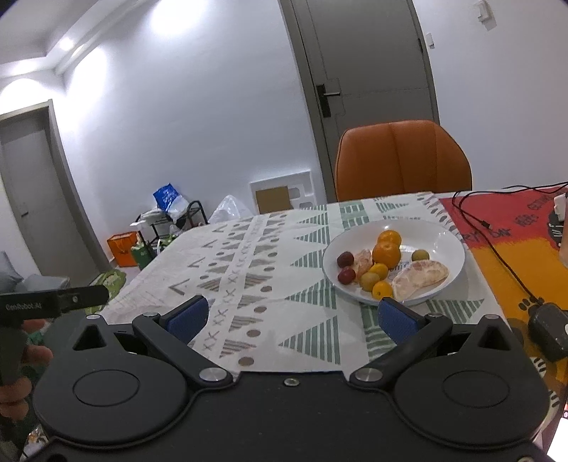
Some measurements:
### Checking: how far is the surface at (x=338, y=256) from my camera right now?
It's 0.39 meters away.

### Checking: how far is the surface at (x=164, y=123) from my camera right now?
It's 1.77 meters away.

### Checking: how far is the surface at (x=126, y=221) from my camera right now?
It's 2.25 meters away.

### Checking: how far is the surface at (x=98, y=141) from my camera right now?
It's 1.91 meters away.

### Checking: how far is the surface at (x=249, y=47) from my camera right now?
It's 1.45 meters away.

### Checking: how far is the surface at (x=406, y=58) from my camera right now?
It's 1.32 meters away.

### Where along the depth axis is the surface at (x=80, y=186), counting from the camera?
It's about 2.06 meters away.

